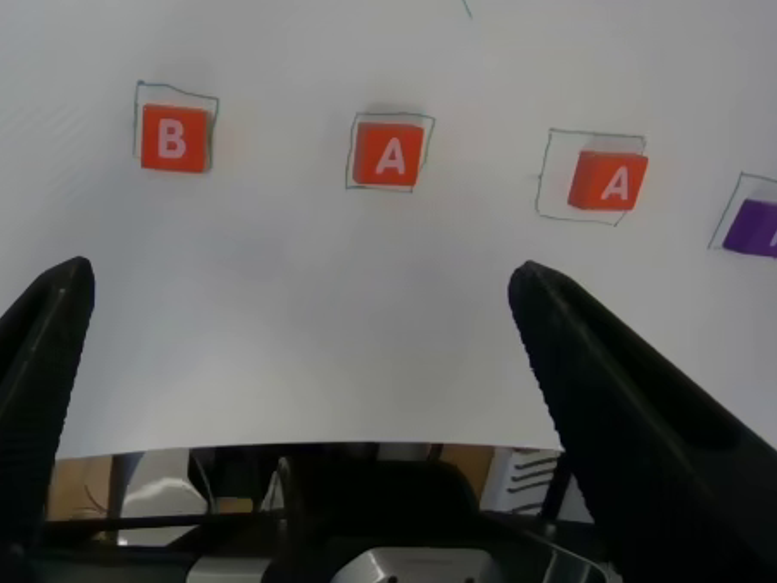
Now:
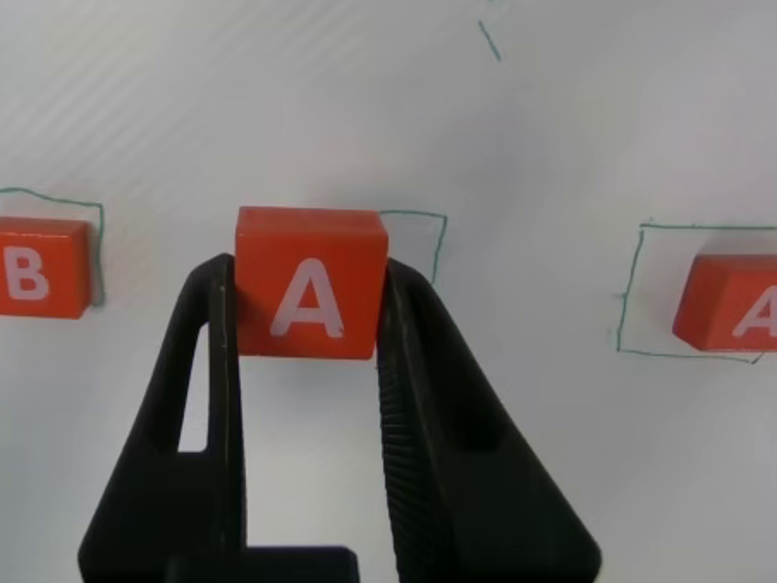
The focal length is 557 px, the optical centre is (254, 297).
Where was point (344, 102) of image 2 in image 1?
[378, 38]
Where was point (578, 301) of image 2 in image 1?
[512, 179]
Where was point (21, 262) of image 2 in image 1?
[170, 130]
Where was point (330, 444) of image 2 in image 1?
[351, 280]
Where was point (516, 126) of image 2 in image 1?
[479, 60]
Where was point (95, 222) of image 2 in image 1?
[212, 111]
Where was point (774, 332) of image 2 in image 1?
[623, 197]
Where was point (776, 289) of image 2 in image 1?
[624, 168]
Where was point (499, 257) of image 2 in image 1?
[465, 146]
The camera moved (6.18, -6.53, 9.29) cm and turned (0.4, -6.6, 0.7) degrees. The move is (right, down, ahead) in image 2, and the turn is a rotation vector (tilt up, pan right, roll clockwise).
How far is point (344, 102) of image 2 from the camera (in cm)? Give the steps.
Match in image 1: (378, 38)
Lens distortion: small
Corrected for the turn = (378, 38) rotated by (-0.4, 6.6, -0.7) degrees = (444, 32)
Shift in x = 444 − 344 = 100 px
Pixels from centre = 444 − 254 = 190 px
Depth = (focal length × move right − pixels from centre × move ahead) ÷ shift = (557 × 6.18 − 190 × 9.29) ÷ 100 = (3442.26 − 1765.1) ÷ 100 = 1677.16 ÷ 100 = 16.8 cm
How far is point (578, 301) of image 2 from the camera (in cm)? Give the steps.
Match in image 1: (512, 179)
Lens distortion: small
Corrected for the turn = (512, 179) rotated by (-0.4, 6.6, -0.7) degrees = (593, 172)
Shift in y = 172 − 301 = -129 px
Pixels from centre = 172 − 297 = -125 px
Depth = (focal length × move down − pixels from centre × move ahead) ÷ shift = (557 × (-6.53) − (-125) × 9.29) ÷ (-129) = (-3637.21 − (-1161.25)) ÷ (-129) = -2475.96 ÷ (-129) = 19.2 cm
